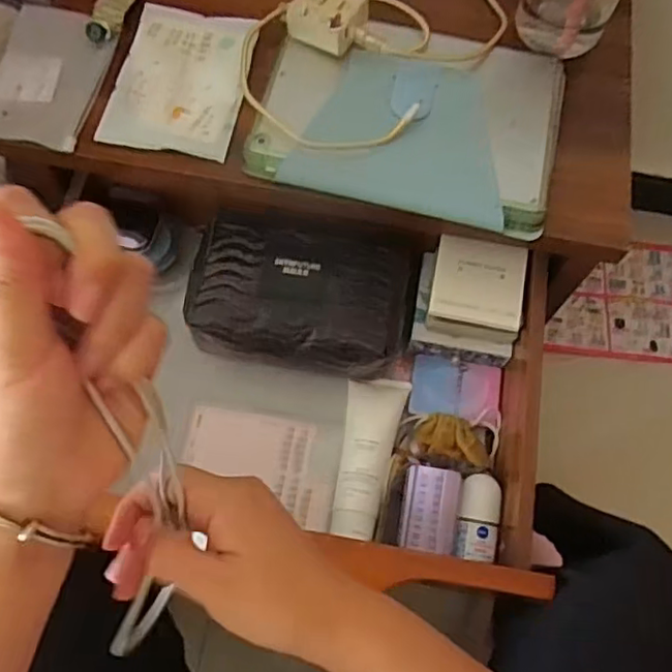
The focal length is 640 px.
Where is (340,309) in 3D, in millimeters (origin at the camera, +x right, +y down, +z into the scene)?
(4, -23, 563)

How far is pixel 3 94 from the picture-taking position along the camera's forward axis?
1.845ft

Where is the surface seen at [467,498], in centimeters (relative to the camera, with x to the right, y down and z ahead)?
(11.1, 13.8, 54.2)

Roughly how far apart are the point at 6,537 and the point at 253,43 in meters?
0.491

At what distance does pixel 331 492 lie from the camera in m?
0.576

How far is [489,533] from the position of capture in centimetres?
52.6

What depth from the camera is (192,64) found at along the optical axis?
1.885 feet

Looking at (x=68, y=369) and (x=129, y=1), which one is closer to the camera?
(x=68, y=369)

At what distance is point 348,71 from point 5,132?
298 mm

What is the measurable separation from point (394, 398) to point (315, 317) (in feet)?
0.377

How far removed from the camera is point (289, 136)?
21.00 inches

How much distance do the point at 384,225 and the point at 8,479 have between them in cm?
40.3

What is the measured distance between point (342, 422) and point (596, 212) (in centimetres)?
29.2

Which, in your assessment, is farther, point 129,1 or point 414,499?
point 129,1

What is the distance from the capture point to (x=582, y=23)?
59.2 cm

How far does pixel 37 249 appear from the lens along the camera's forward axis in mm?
205

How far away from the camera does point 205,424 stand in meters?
0.601

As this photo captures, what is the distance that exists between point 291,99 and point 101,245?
0.380 meters

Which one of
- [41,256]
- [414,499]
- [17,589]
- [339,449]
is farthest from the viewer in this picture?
[339,449]

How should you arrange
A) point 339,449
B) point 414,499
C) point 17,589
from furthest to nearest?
point 339,449 → point 414,499 → point 17,589

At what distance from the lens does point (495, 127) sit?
552mm

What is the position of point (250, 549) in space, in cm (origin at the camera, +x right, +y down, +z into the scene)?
(-3.7, 9.2, 27.6)

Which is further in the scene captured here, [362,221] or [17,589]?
[362,221]
